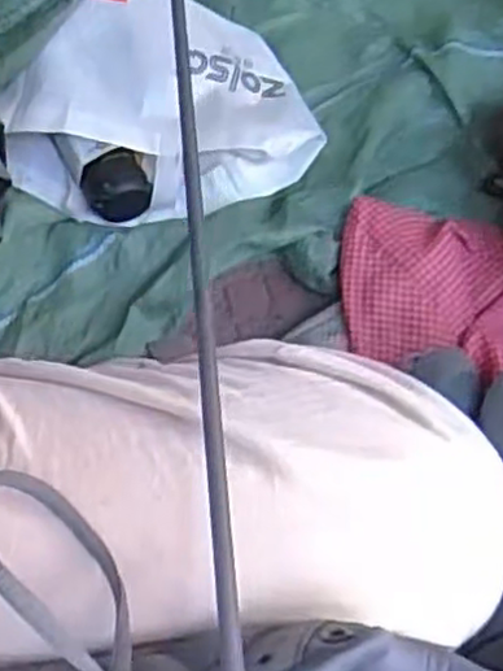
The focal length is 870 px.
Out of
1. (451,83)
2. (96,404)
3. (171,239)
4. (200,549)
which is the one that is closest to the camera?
(200,549)

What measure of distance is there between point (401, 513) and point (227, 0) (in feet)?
2.588

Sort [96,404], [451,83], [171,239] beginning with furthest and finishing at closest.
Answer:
[451,83], [171,239], [96,404]

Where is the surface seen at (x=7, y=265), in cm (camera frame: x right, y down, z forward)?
(-22.6, -6.4, 78.5)

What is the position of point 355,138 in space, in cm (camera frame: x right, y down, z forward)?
(10.9, -20.7, 90.4)

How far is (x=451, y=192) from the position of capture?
884mm

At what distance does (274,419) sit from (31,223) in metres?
0.534

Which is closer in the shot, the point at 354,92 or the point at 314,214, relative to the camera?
the point at 314,214

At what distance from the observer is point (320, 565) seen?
301mm

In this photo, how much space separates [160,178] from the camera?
0.800 meters

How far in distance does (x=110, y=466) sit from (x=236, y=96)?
0.609 m

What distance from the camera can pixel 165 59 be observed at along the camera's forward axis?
80.2 cm

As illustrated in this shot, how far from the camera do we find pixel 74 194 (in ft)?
2.597

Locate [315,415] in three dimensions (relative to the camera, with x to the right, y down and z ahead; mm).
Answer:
(22, 27, 325)

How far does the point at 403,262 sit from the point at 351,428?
482mm

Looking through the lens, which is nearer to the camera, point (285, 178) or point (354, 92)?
point (285, 178)

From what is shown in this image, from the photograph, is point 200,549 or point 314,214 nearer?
point 200,549

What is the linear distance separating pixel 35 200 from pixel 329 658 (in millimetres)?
619

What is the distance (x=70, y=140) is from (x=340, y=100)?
30.8cm

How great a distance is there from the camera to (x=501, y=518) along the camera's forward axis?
1.114 feet

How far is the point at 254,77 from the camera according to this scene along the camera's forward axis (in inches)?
33.53

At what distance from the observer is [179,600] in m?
0.290

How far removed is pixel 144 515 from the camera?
0.292 meters
